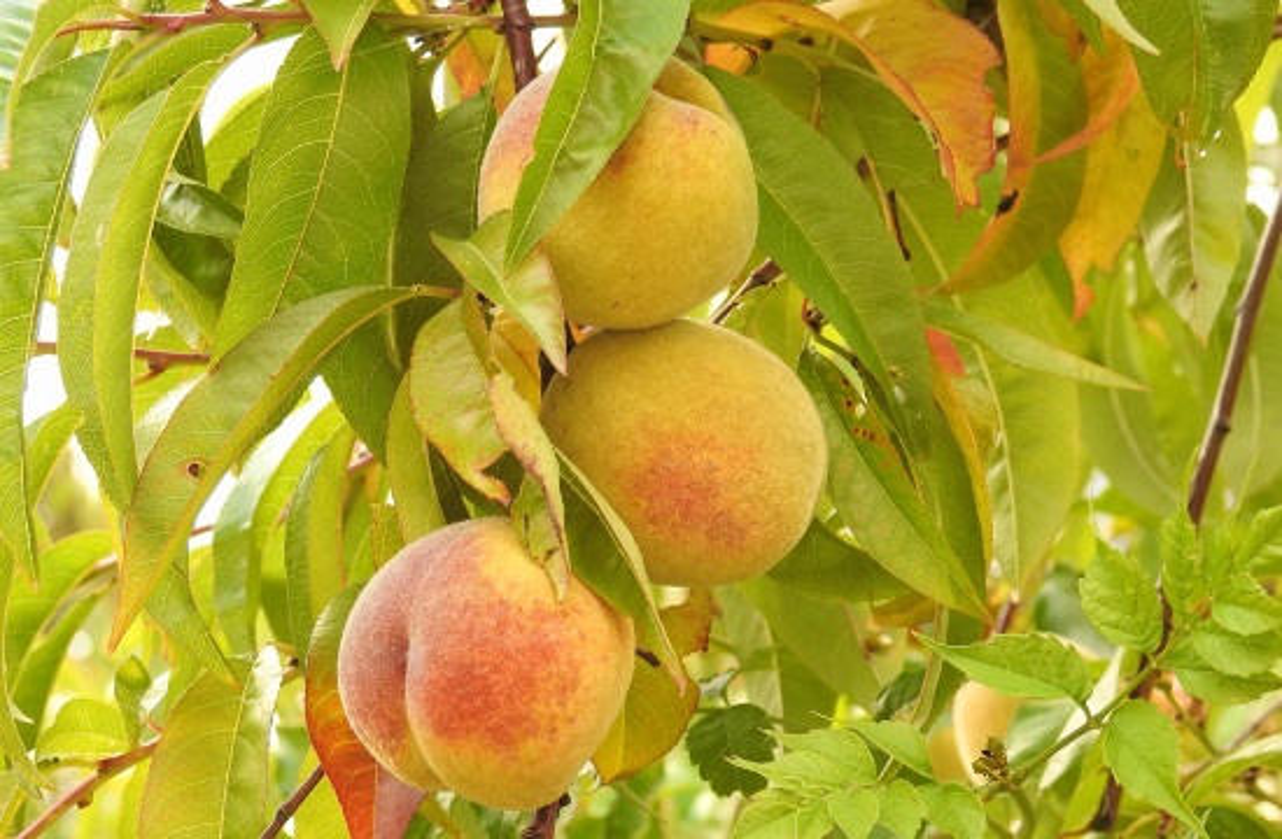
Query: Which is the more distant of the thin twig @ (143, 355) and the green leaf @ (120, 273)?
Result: The thin twig
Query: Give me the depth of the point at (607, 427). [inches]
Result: 24.6 in
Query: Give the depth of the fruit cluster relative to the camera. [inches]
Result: 24.5 in
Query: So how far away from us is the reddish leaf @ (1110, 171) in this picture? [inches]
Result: 31.7 in
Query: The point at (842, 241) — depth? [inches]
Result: 26.7 in
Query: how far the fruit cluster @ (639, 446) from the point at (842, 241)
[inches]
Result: 3.5 in
